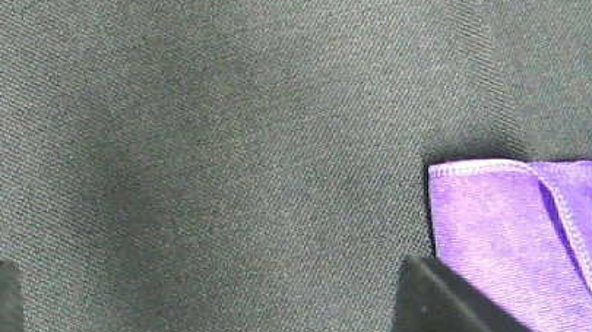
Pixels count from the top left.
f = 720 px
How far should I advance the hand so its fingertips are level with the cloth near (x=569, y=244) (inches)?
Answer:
6.2
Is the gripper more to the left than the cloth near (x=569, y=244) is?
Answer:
yep
